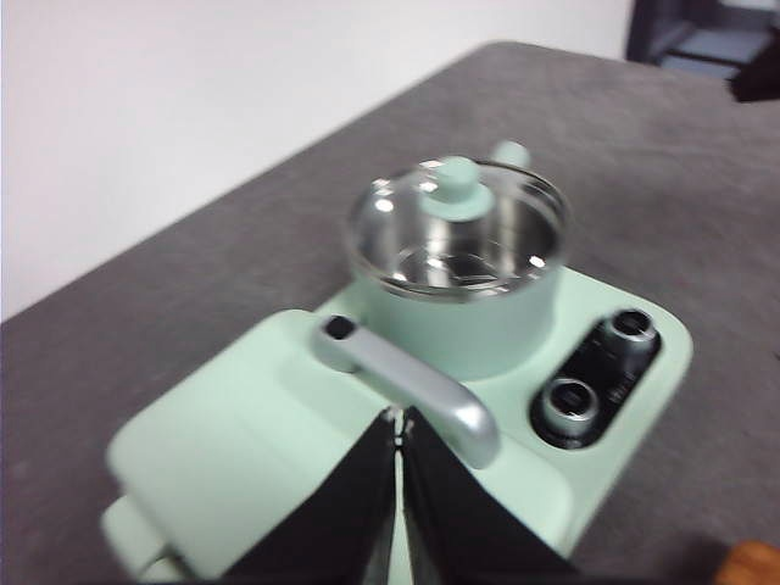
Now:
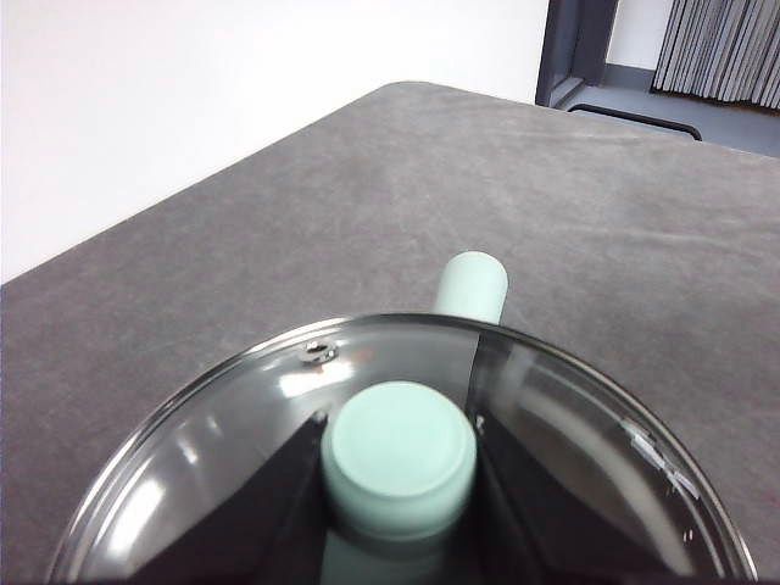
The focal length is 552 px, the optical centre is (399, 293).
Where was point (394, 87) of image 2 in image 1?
[487, 47]
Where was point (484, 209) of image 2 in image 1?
[542, 133]
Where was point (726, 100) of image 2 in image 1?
out of view
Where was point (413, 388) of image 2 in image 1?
[458, 156]
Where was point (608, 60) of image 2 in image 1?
[723, 2]
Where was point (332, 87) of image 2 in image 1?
[439, 50]
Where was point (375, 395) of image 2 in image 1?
[446, 158]
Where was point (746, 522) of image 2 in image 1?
[661, 292]
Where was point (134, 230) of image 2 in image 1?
[313, 152]
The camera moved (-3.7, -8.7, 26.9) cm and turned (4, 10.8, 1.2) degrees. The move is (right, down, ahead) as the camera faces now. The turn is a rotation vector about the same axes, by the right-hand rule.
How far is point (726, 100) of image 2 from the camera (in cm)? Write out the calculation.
Match in image 1: out of view, so can't triangulate
Estimated depth ~ 285.2 cm
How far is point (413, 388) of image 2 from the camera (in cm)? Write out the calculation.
Match in image 1: (458, 156)
Lens distortion: small
With the camera's turn undone = (458, 156) rotated by (-4, -10.8, -1.2) degrees = (351, 196)
Parallax in y = 196 - 388 = -192 px
Pixels from centre = 196 - 293 = -97 px
Depth = (focal length * move down - pixels from centre * move ahead) / parallax = (552 * (-8.7) - (-97) * 26.9) / (-192) = (-4802.4 - (-2609.3)) / (-192) = -2193.1 / (-192) = 11.4 cm
